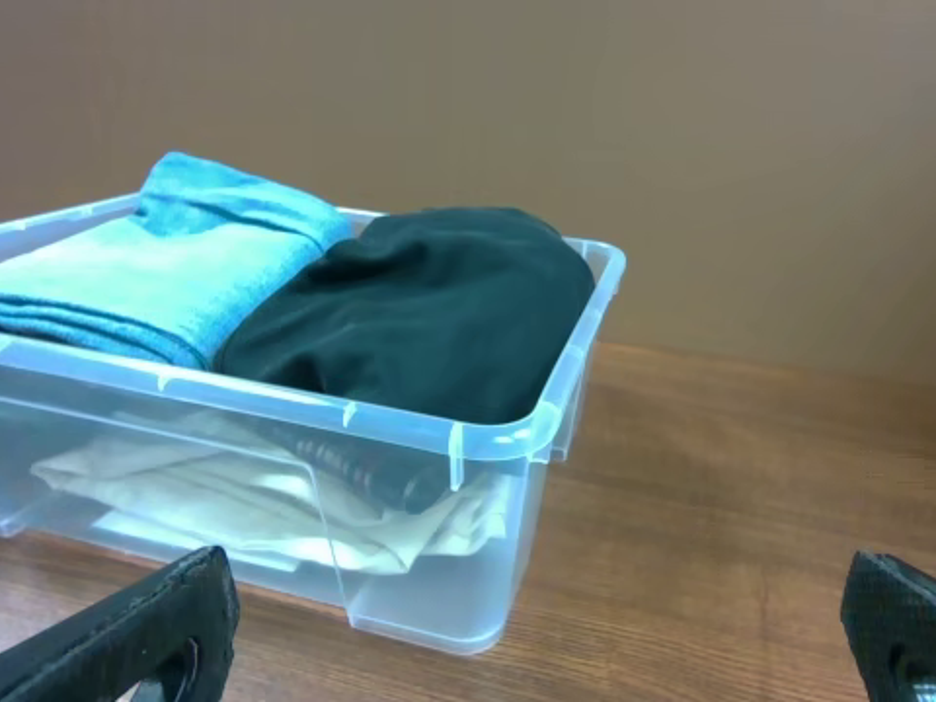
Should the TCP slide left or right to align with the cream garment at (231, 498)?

left

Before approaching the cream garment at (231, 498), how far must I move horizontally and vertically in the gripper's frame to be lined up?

left: 14.9 centimeters and down: 11.0 centimeters

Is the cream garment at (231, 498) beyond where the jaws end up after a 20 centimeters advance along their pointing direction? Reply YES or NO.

NO

